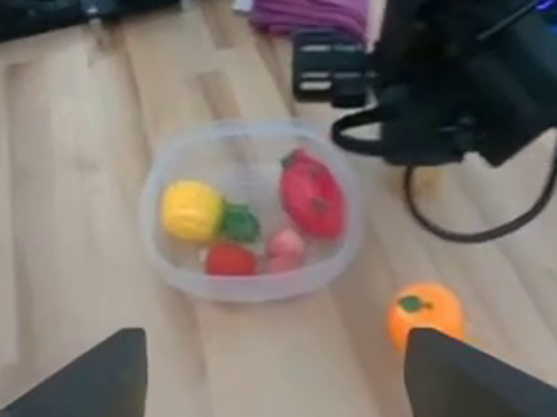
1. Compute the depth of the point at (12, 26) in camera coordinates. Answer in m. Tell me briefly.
The point at (12, 26) sits about 0.708 metres away.
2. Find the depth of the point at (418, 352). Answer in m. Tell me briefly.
0.102 metres, roughly.
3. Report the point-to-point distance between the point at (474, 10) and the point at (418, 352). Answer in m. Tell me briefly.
I get 0.305 metres.
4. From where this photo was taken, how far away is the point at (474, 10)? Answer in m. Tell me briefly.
The point at (474, 10) sits about 0.363 metres away.
